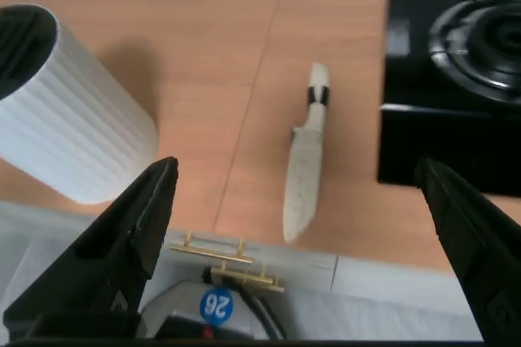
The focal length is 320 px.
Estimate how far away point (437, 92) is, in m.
0.45
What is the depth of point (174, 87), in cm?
51.8
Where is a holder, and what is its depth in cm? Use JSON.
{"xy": [55, 115], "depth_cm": 30.6}
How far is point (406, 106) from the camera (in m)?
0.44
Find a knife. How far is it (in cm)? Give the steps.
Location: (304, 153)
Edge pixels: (291, 151), (322, 155)
Size in the image = sqrt((322 - 291)^2 + (155 - 151)^2) = 31 px
Physical size: about 4.3 cm
Depth = focal length * physical size / size in the image = 320 * 4.3 / 31 = 44.4 cm
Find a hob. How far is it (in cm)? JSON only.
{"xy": [490, 96], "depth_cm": 43.3}
